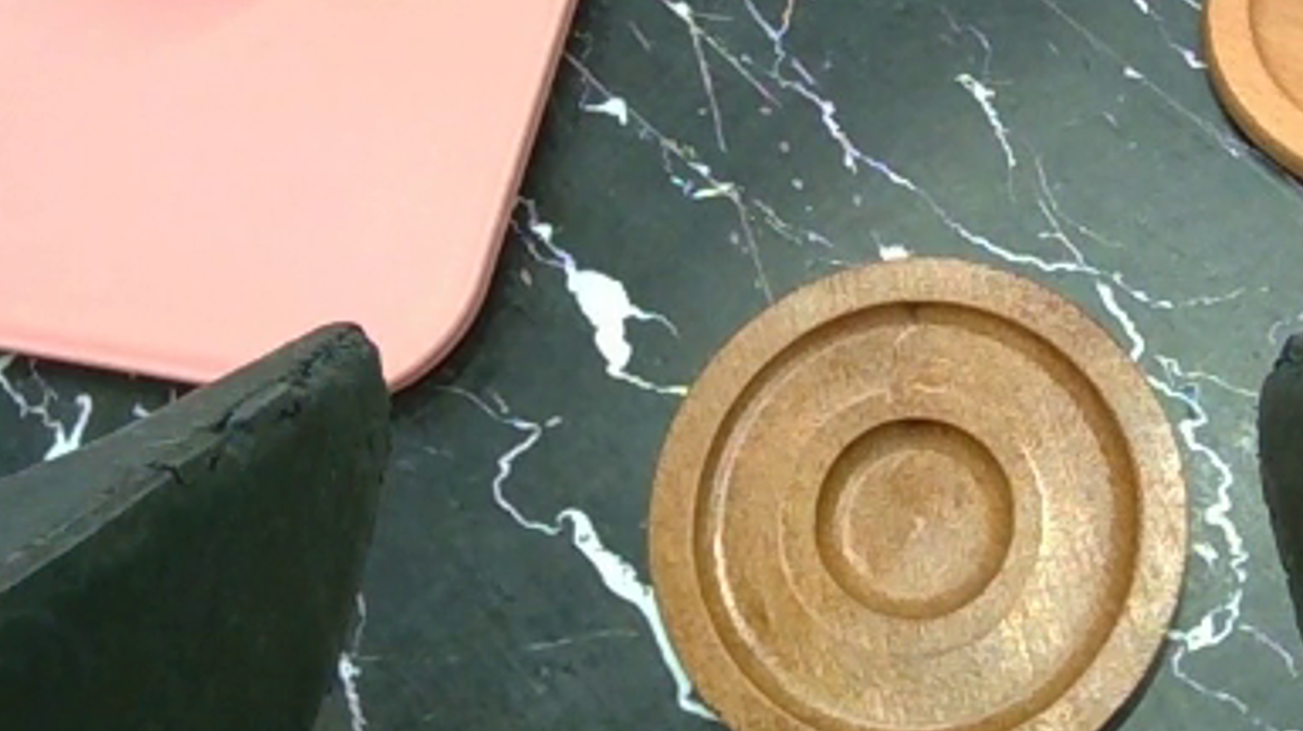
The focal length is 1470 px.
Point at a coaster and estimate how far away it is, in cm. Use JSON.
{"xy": [915, 492], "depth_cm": 30.1}
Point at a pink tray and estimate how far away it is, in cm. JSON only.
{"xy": [147, 137], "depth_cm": 38.1}
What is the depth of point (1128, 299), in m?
0.315
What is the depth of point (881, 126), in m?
0.344
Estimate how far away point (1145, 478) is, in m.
0.288
